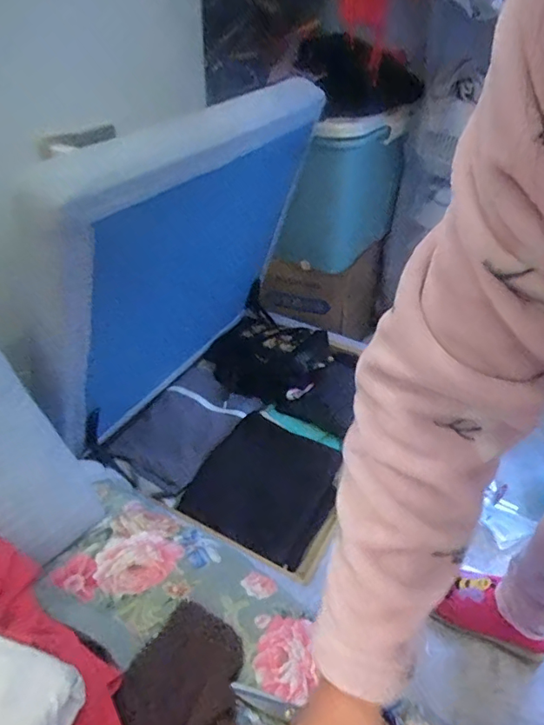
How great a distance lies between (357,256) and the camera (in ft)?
4.779

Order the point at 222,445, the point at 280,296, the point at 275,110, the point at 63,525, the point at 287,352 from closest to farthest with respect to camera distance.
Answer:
the point at 63,525 < the point at 275,110 < the point at 222,445 < the point at 287,352 < the point at 280,296

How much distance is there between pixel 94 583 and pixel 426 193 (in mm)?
1129

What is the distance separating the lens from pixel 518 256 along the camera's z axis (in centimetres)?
25.9

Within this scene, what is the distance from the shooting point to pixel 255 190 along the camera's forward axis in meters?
0.997

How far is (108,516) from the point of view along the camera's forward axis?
681 millimetres

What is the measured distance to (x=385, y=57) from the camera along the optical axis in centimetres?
107.5

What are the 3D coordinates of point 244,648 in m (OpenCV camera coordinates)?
(-0.031, 0.318, 0.565)

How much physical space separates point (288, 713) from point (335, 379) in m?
0.783

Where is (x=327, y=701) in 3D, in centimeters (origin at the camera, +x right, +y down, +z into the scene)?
(3.8, 23.4, 35.0)

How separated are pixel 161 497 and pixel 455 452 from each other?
0.734 m

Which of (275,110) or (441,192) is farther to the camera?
(441,192)

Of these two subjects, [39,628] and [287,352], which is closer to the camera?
[39,628]

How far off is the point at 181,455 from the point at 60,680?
609 mm

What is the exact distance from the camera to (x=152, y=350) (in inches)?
42.08

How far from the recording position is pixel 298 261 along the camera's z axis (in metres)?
1.338

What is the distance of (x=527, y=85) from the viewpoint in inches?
8.30

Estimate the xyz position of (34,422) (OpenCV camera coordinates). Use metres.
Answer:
(-0.296, 0.074, 0.630)

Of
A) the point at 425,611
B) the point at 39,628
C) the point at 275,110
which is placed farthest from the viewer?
the point at 275,110

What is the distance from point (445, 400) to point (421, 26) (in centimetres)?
106.8

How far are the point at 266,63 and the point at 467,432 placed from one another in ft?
3.840

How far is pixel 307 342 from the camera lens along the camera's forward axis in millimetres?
1226

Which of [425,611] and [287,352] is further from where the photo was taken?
[287,352]
